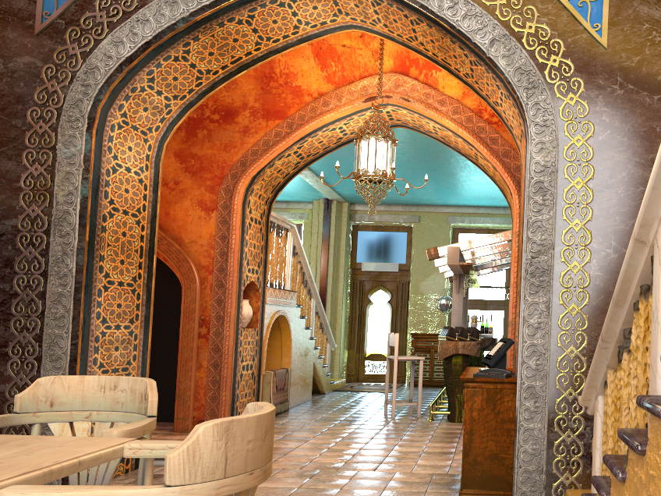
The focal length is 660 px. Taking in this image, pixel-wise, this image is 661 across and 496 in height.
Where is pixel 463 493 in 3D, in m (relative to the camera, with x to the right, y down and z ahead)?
(1.07, 1.98, 5.16)

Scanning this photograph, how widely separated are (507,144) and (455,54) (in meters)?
2.75

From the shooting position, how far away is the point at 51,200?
6.19 metres

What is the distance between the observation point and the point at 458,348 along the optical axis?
376 inches

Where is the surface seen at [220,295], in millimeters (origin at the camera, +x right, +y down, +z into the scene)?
(-1358, 637, 9151)

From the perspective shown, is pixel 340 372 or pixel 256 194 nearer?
pixel 256 194

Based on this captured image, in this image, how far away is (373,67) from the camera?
29.0 feet

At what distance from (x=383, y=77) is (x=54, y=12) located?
3790mm

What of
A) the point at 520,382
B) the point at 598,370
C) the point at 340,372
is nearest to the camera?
the point at 598,370

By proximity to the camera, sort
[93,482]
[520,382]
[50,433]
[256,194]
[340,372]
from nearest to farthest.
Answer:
[93,482], [520,382], [50,433], [256,194], [340,372]

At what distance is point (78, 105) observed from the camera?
6.14 meters

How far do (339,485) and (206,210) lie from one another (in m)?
4.60

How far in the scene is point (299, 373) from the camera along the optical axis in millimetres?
11992

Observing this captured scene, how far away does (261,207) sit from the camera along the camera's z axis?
32.7 ft

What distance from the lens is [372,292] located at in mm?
16836

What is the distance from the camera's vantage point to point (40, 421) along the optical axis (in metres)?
3.38

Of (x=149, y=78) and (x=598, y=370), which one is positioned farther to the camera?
(x=149, y=78)

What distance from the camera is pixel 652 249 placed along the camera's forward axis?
270cm

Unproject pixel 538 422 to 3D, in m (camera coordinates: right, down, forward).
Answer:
(1.61, 1.36, 4.91)

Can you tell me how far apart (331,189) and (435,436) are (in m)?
7.77

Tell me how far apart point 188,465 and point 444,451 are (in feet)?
20.0

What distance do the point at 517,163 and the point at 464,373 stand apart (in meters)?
3.76

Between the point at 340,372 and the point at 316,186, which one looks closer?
the point at 316,186
